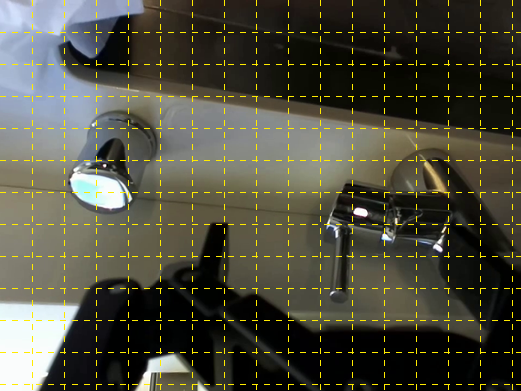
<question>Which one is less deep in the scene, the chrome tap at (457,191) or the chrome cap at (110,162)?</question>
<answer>chrome cap</answer>
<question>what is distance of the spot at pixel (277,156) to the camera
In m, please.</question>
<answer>0.313</answer>
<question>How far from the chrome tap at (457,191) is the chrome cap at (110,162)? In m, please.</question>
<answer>0.244</answer>
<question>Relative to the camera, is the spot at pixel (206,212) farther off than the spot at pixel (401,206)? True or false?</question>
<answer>true</answer>
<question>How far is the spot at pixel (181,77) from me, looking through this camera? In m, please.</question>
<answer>0.294</answer>
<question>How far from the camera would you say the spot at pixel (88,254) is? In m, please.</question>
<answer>0.277</answer>
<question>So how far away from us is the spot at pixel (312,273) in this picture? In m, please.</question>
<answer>0.312</answer>
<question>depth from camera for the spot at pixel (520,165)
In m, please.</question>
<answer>0.348</answer>
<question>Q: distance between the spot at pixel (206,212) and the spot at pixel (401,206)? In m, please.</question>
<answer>0.154</answer>
